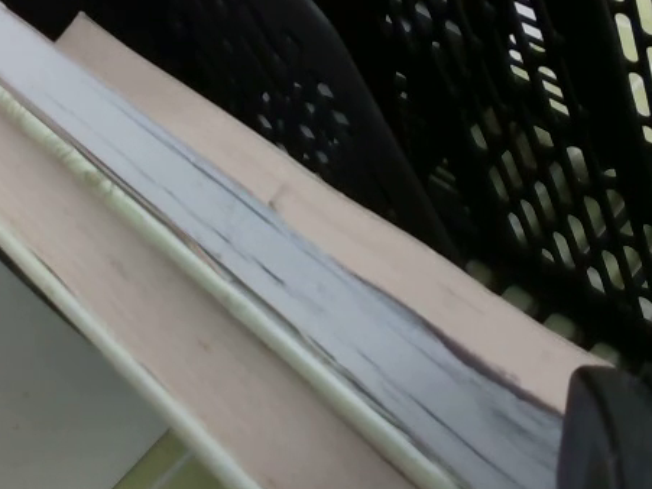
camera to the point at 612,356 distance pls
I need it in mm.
Looks like 419 mm.
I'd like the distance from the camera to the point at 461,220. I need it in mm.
About 436 mm.
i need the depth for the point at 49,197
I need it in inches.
Roughly 6 in from the viewpoint.
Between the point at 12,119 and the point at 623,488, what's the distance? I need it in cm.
~13 cm
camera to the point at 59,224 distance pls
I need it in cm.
16 cm.
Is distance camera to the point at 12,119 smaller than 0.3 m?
Yes.
